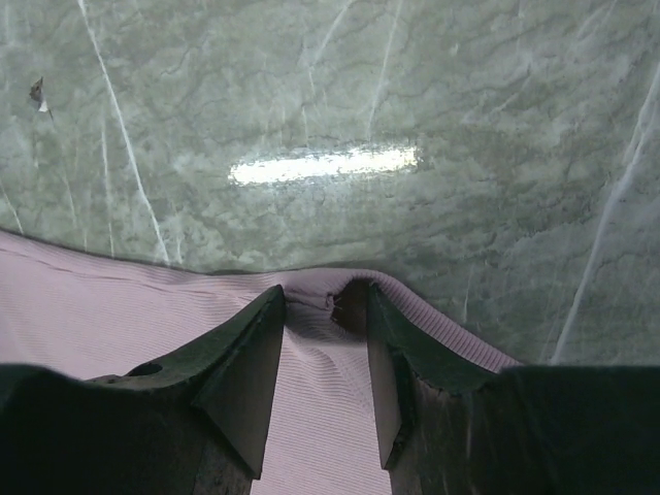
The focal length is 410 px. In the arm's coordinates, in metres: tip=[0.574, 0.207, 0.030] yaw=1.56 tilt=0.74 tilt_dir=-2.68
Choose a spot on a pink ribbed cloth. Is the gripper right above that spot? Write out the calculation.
Pink ribbed cloth: pixel (84, 315)
Going straight down, the gripper lands at: (331, 289)
Gap right in the picture ~ -0.147 m
Gap up in the picture ~ -0.034 m
Picture right, in the arm's axes = (cos(yaw), sin(yaw)) = (cos(1.56), sin(1.56)) = (0.011, 1.000)
Picture up, in the arm's axes = (-sin(yaw), cos(yaw)) = (-1.000, 0.011)
Move = gap right * picture right + gap up * picture up = -0.147 * (0.011, 1.000) + (-0.034) * (-1.000, 0.011) = (0.032, -0.147) m
Target = tip + move = (0.574, 0.207) + (0.032, -0.147) = (0.606, 0.060) m
Distance to move = sqrt(0.032**2 + (-0.147)**2) = 0.150 m
Lined up (within 0.02 m)? 0.150 >= 0.02, so no
